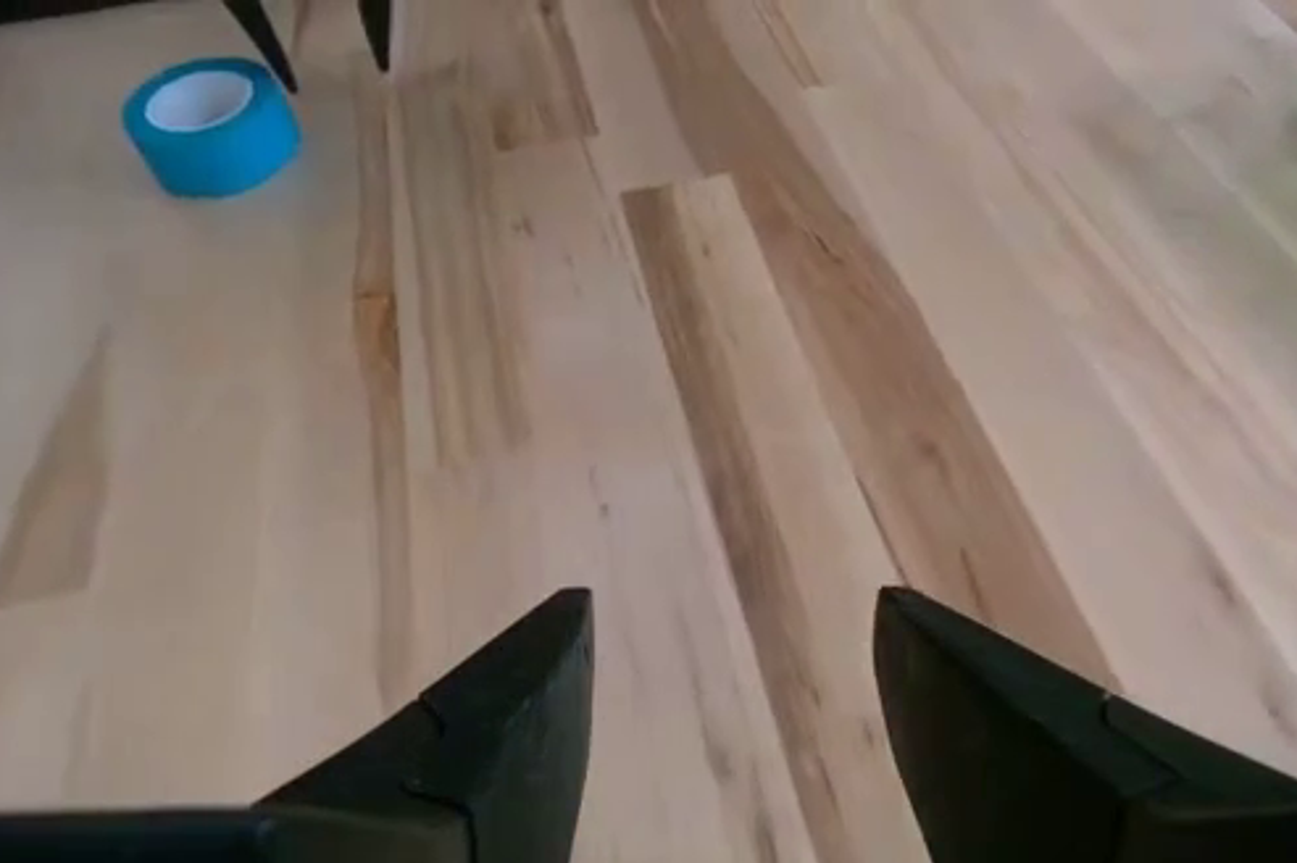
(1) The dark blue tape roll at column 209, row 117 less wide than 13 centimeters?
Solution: yes
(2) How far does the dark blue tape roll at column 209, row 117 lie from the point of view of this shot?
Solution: 355 millimeters
